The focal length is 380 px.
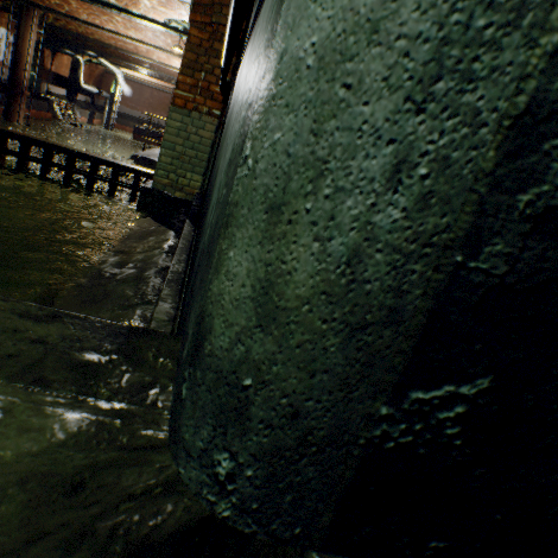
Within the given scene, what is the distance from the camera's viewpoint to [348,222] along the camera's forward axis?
0.40 m

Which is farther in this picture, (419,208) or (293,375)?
(293,375)

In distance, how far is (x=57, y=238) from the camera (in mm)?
3441

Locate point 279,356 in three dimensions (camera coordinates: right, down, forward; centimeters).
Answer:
(0, 9, 46)

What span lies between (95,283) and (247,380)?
2435 mm

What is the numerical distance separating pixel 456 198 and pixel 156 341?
70 centimetres

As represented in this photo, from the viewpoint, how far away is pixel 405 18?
0.34m

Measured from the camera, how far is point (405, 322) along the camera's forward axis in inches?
17.2

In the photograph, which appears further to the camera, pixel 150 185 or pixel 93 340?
pixel 150 185

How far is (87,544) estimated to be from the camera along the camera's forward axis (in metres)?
0.45

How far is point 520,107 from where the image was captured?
37 centimetres

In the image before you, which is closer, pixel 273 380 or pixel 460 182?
pixel 460 182

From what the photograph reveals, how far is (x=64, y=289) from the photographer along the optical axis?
2.51 m

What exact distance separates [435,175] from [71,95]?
4283 cm

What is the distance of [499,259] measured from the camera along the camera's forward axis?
1.38 ft

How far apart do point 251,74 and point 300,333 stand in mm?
705

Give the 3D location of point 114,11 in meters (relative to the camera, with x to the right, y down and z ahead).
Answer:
(-5.74, -9.35, 12.14)

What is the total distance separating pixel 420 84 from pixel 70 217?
455 cm

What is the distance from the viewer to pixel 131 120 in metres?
42.8

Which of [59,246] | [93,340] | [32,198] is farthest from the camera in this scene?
[32,198]

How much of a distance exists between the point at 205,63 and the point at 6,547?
492cm

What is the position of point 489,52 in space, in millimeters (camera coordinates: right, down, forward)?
(194, -209, 346)

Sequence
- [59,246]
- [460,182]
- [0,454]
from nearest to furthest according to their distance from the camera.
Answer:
[460,182]
[0,454]
[59,246]
